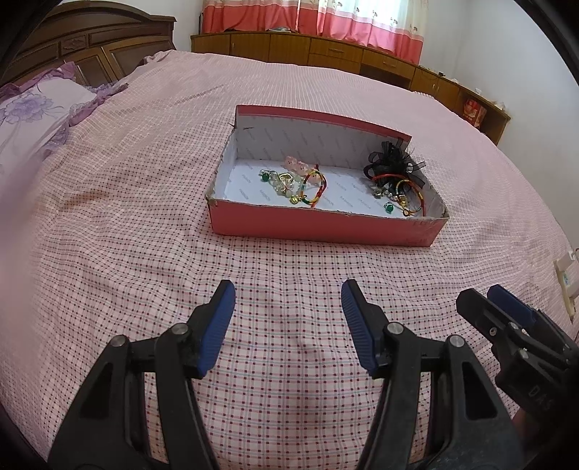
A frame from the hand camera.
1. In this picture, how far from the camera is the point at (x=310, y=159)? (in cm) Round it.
The camera is 32 cm from the point at (x=310, y=159).
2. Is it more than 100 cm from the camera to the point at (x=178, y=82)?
no
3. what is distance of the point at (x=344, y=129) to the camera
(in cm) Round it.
Estimated at 28 cm.
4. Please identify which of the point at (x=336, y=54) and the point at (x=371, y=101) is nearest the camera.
Should be the point at (x=371, y=101).
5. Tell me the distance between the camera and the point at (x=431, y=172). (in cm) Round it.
Its depth is about 35 cm.
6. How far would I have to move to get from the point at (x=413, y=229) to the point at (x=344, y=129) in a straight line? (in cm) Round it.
Around 16 cm, point to point.
